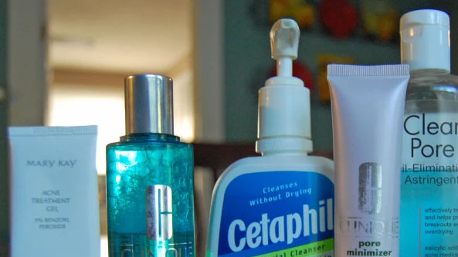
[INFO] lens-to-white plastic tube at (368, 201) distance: 45.1 cm.
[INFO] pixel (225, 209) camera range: 49.7 cm.
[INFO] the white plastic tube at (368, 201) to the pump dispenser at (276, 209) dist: 6.5 cm.
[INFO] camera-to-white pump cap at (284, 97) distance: 49.2 cm.
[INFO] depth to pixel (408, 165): 50.0 cm.
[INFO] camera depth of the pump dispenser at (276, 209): 49.1 cm.
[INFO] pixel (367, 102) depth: 46.1 cm.
